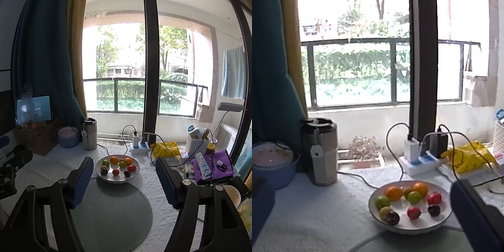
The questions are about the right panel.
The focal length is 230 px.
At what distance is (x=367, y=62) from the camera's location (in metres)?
2.048

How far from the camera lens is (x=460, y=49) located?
221.6 cm

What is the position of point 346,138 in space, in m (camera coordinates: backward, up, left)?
(-2.060, -0.110, 0.278)

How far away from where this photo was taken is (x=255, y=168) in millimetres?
482

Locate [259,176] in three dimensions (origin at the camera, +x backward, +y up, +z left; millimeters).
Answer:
(-477, -118, 273)

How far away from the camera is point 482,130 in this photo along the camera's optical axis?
235.5 centimetres

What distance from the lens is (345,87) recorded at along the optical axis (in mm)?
2090

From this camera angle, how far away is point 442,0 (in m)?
1.940

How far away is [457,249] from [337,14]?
6.131 ft

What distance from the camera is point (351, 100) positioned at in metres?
2.141

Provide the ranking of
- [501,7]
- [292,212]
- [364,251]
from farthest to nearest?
[501,7], [292,212], [364,251]

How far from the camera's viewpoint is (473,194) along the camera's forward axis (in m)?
0.098

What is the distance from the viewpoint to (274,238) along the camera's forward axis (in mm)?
377

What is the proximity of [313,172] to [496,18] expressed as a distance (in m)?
2.302

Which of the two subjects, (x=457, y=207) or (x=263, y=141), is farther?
(x=263, y=141)

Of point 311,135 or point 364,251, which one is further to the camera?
point 311,135

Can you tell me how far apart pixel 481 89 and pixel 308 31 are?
69.11 inches

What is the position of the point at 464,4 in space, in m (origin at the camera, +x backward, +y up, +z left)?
(-1.960, 1.188, -0.884)

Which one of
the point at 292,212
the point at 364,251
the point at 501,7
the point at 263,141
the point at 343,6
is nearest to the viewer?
the point at 364,251

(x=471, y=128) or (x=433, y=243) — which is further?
(x=471, y=128)

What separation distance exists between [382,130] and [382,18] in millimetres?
1006

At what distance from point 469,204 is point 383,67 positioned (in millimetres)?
2083

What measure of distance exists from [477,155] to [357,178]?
328mm
